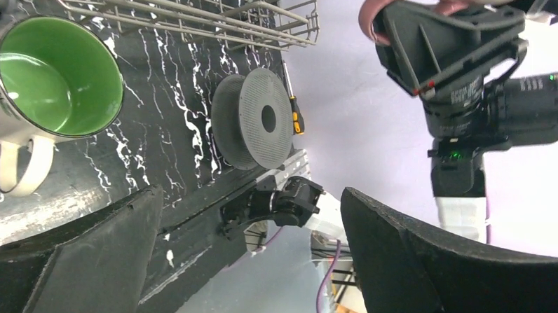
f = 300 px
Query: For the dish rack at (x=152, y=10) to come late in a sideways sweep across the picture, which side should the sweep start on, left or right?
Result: right
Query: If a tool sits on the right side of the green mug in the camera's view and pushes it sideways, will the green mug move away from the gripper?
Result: yes
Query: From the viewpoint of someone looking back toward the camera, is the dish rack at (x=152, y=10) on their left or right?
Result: right
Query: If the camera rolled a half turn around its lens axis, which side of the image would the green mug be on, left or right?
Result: right
